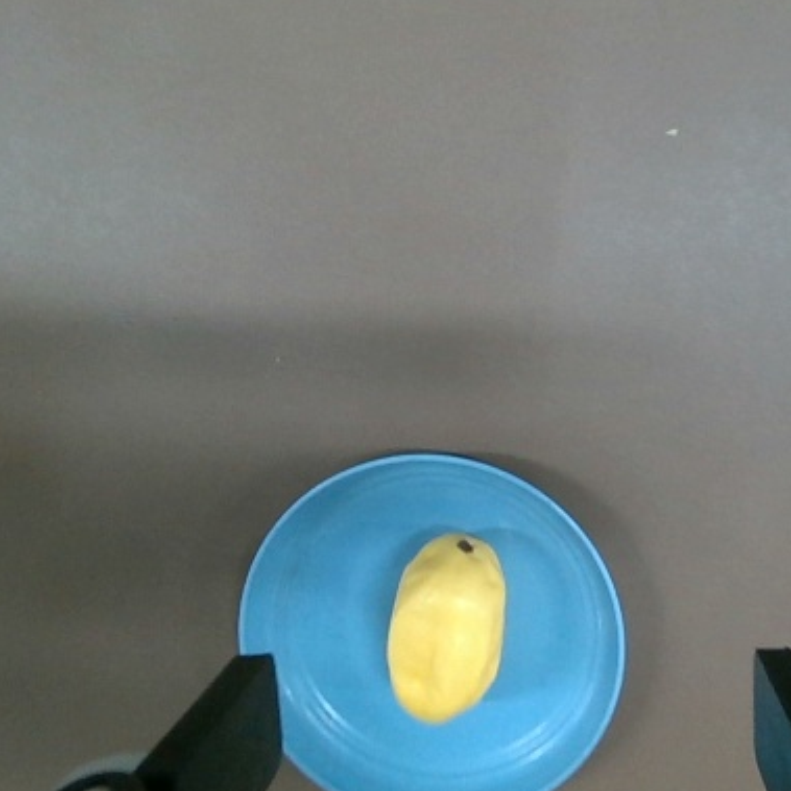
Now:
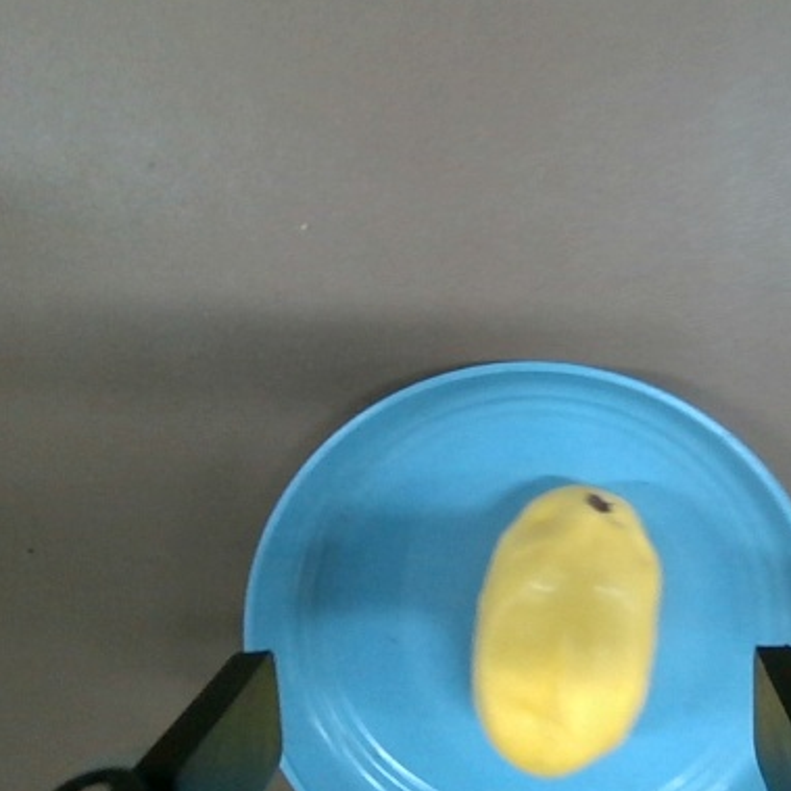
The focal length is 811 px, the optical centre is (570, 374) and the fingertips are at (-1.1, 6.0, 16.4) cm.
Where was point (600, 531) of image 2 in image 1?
[464, 564]
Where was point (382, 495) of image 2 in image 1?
[333, 534]
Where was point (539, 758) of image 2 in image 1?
[424, 710]
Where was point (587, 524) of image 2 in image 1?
[456, 560]
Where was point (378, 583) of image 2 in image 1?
[330, 592]
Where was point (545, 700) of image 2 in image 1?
[427, 673]
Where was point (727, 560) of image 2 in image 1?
[561, 580]
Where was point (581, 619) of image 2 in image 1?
[449, 622]
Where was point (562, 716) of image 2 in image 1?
[437, 684]
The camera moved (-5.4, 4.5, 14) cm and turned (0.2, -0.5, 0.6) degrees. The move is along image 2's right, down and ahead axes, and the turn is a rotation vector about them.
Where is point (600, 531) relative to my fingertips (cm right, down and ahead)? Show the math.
In image 1: (464, 564)
Lens distortion: small
With the camera's turn undone = (464, 564) rotated by (-0.2, 0.5, -0.6) degrees = (473, 568)
Parallax in x = 473 - 600 = -127 px
Pixels from centre = 473 - 570 = -97 px
Depth = (focal length × move right - pixels from centre × move ahead) / parallax = (811 × (-5.4) - (-97) × 14) / (-127) = (-4379.4 - (-1358)) / (-127) = -3021.4 / (-127) = 23.8 cm
Right of the camera = (x - centre x) × depth / focal length = (600 - 570) × 23.8 / 811 = 0.9 cm
Down from the camera = (y - centre y) × depth / focal length = (531 - 374) × 23.8 / 811 = 4.6 cm
Offset = (right, down, depth) - fingertips = (0.9, 4.6, 23.8) - (-1.1, 6.0, 16.4) = (2.0, -1.4, 7.4) cm
Between the fingers? no
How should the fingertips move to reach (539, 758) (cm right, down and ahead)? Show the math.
In image 1: (424, 710)
Lens distortion: small
With the camera's turn undone = (424, 710) rotated by (-0.2, 0.5, -0.6) degrees = (435, 714)
Parallax in x = 435 - 539 = -104 px
Pixels from centre = 435 - 570 = -135 px
Depth = (focal length × move right - pixels from centre × move ahead) / parallax = (811 × (-5.4) - (-135) × 14) / (-104) = (-4379.4 - (-1890)) / (-104) = -2489.4 / (-104) = 23.9 cm
Right of the camera = (x - centre x) × depth / focal length = (539 - 570) × 23.9 / 811 = -0.9 cm
Down from the camera = (y - centre y) × depth / focal length = (758 - 374) × 23.9 / 811 = 11.3 cm
Offset = (right, down, depth) - fingertips = (-0.9, 11.3, 23.9) - (-1.1, 6.0, 16.4) = (0.2, 5.3, 7.5) cm
Between the fingers? no
